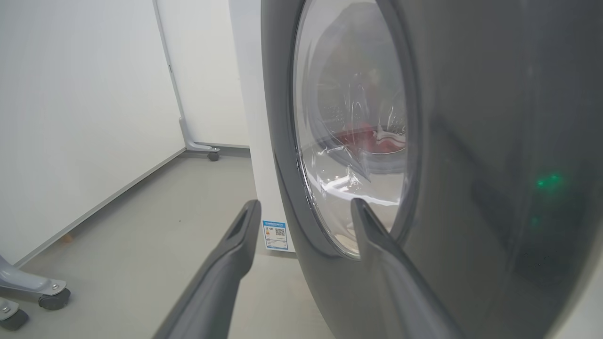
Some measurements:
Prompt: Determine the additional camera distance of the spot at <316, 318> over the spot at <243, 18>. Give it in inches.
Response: ~4.7 inches

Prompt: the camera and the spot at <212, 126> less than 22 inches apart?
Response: no

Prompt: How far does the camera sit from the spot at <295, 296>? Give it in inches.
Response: ~20.9 inches

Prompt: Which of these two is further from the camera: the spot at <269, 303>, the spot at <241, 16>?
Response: the spot at <269, 303>

